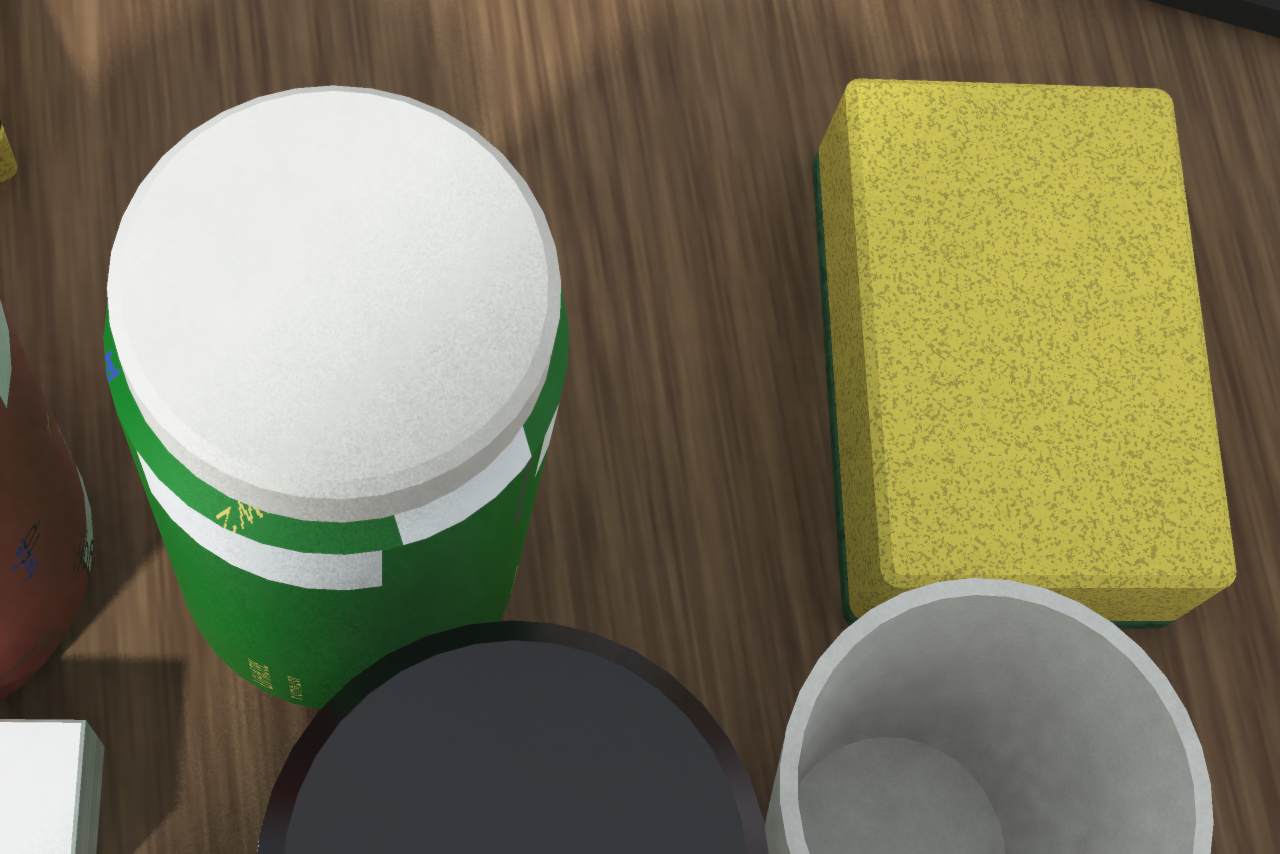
Which object, the spot at (552, 243) or the spot at (35, 187), has more distance to the camera?
Answer: the spot at (35, 187)
the depth at the sponge at (1017, 348) (centimetres)? No need to be exact.
Answer: 40 centimeters
From where this photo was taken, how far away is the jar at (336, 377) (centimetres)? No need to be exact.
Answer: 27 centimeters
